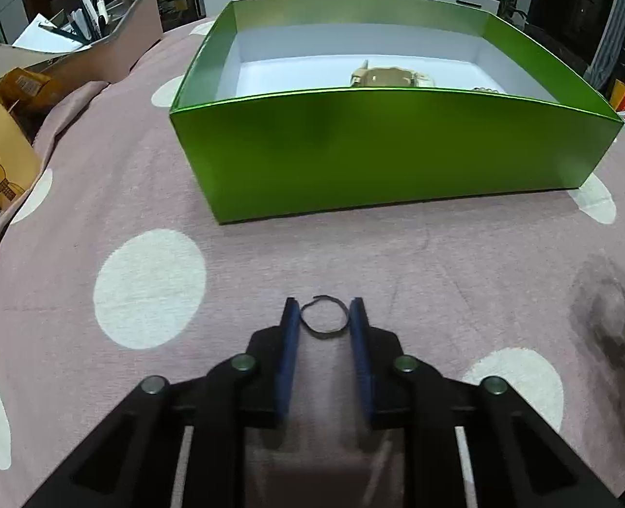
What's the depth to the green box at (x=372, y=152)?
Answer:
Approximately 4.8 in.
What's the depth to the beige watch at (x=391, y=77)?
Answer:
Approximately 7.4 in.
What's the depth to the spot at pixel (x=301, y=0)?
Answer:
Approximately 7.8 in.
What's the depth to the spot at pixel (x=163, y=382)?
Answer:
Approximately 2.7 in.
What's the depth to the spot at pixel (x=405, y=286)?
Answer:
Approximately 5.4 in.
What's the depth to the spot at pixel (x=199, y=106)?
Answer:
Approximately 3.7 in.
